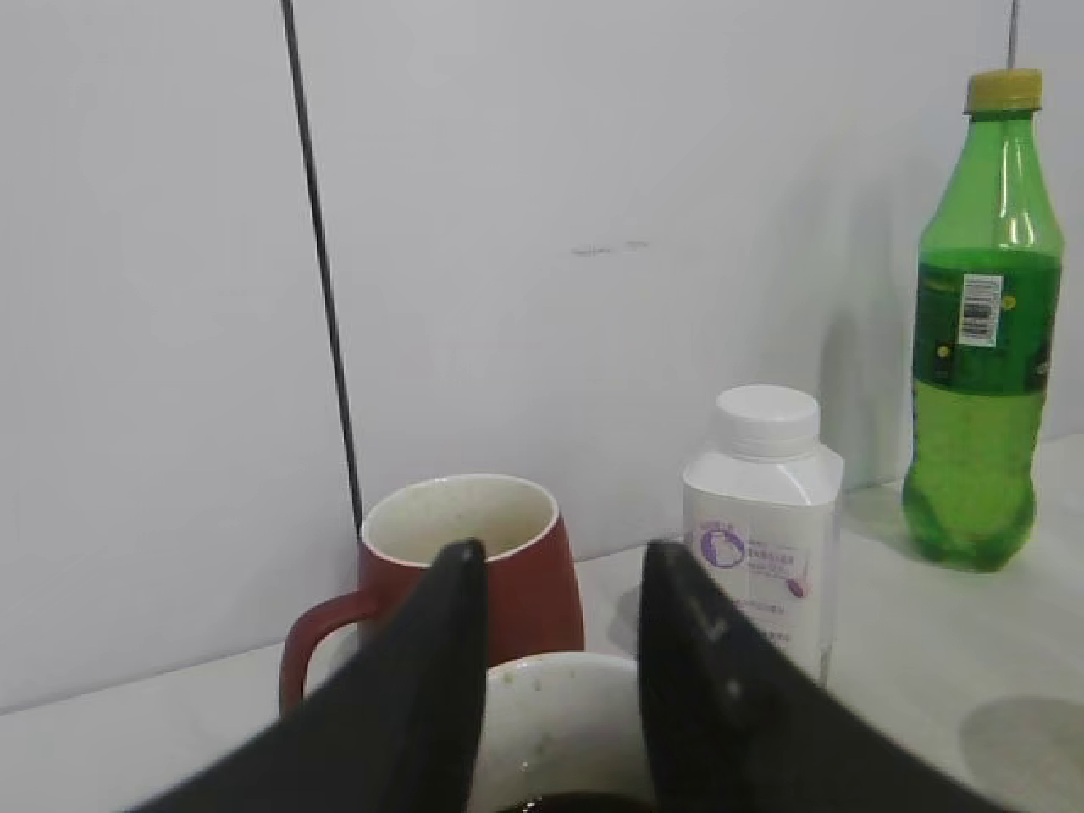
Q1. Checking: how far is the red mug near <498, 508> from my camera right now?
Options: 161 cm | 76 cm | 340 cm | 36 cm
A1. 36 cm

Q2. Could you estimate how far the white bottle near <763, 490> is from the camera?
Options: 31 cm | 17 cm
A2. 31 cm

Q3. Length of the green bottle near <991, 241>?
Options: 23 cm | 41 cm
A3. 23 cm

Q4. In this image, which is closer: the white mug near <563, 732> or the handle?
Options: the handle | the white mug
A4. the white mug

